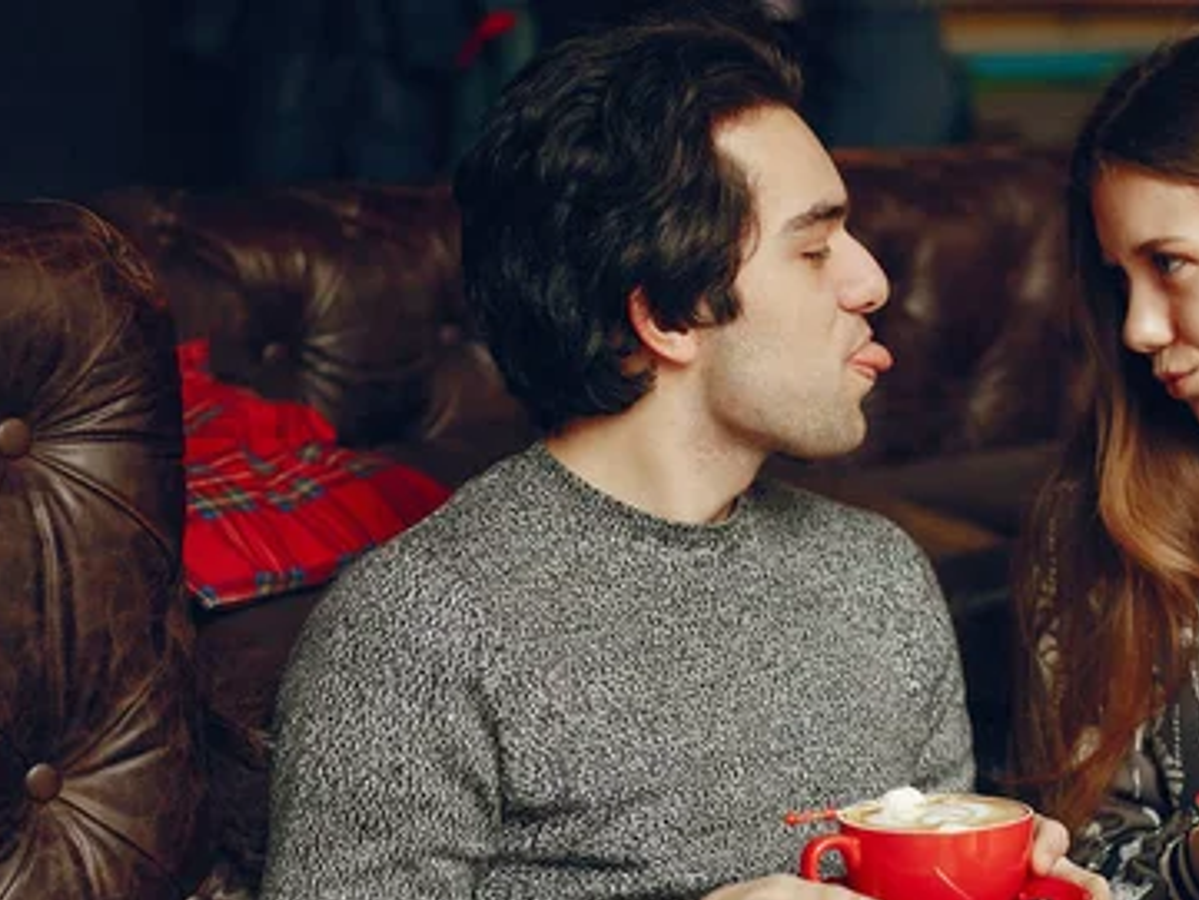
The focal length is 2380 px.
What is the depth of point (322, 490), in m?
2.31
